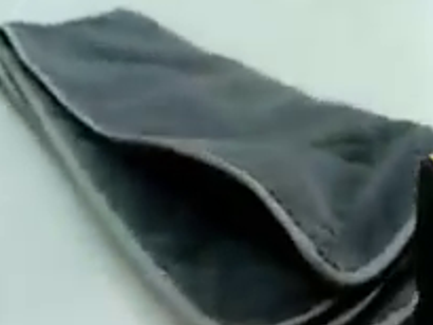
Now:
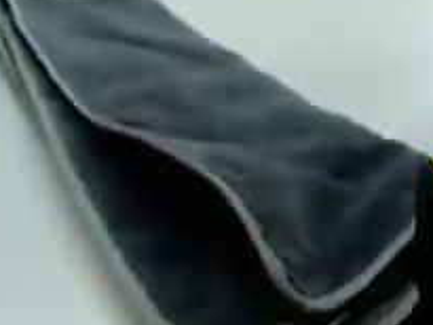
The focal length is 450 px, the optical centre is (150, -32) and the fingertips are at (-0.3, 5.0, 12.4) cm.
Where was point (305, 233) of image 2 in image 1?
[329, 212]
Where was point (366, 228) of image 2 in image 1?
[388, 201]
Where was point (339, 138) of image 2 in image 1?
[347, 125]
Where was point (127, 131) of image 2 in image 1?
[143, 140]
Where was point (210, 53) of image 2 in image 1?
[210, 62]
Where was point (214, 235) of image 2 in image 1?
[241, 224]
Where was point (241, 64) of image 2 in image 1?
[242, 69]
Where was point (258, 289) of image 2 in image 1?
[291, 270]
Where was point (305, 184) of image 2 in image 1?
[322, 169]
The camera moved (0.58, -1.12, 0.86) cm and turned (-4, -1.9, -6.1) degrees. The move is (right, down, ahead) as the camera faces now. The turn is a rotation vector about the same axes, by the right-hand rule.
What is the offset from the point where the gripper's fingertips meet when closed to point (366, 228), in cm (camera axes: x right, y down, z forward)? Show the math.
Same point in image 1: (388, 201)
Lens distortion: too large to triangulate
Depth: about 16.7 cm
Right of the camera: about 10.2 cm
Down from the camera: about 12.2 cm
From the fingertips = (right, down, depth) - fingertips = (10.2, 12.2, 16.7) - (-0.3, 5.0, 12.4) = (10.5, 7.2, 4.3) cm
Between the fingers? no
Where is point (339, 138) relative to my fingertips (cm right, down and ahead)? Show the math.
Same point in image 1: (347, 125)
Lens distortion: noticeable, but triangulation still works here
Corrected for the turn = (347, 125) rotated by (4, 1.9, 6.1) degrees = (344, 113)
Disparity in y = 113 - 138 = -25 px
Pixels from centre = 113 - (-32) = 145 px
Depth = (focal length * move down - pixels from centre * move ahead) / disparity = (450 * (-1.12) - 145 * 0.86) / (-25) = (-504 - 124.7) / (-25) = -628.7 / (-25) = 25.1 cm
Right of the camera: about 11.9 cm
Down from the camera: about 10.7 cm
From the fingertips = (right, down, depth) - fingertips = (11.9, 10.7, 25.1) - (-0.3, 5.0, 12.4) = (12.2, 5.7, 12.7) cm
Between the fingers? no
